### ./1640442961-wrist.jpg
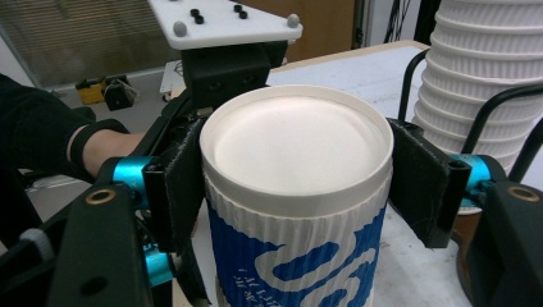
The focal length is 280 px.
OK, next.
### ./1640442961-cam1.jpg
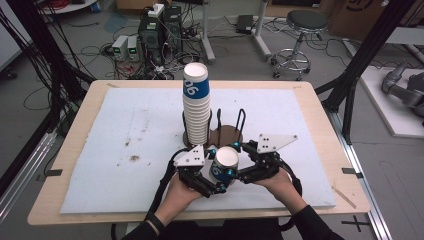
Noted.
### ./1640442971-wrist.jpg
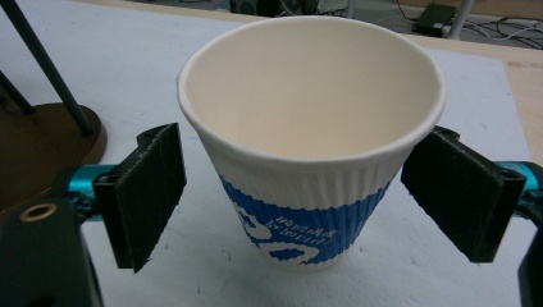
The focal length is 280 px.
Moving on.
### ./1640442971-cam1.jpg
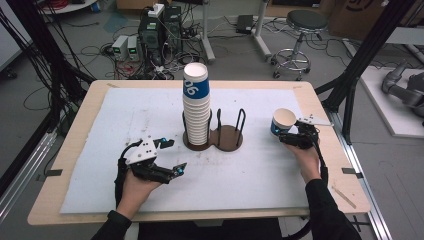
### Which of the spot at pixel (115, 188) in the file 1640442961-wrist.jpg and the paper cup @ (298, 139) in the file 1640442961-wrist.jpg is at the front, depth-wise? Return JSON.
{"value": "spot at pixel (115, 188) in the file 1640442961-wrist.jpg"}

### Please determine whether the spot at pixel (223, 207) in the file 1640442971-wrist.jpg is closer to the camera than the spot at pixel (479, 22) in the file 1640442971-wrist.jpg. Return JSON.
{"value": true}

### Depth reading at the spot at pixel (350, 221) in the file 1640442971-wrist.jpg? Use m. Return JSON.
{"value_m": 0.09}

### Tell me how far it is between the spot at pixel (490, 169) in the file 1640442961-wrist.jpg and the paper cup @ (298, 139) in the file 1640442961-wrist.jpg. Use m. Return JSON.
{"value_m": 0.06}

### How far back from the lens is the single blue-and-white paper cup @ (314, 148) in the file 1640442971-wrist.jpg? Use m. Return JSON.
{"value_m": 0.13}

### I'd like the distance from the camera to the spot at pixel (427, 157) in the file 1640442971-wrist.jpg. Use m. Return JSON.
{"value_m": 0.08}

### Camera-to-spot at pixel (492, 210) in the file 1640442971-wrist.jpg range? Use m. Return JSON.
{"value_m": 0.07}

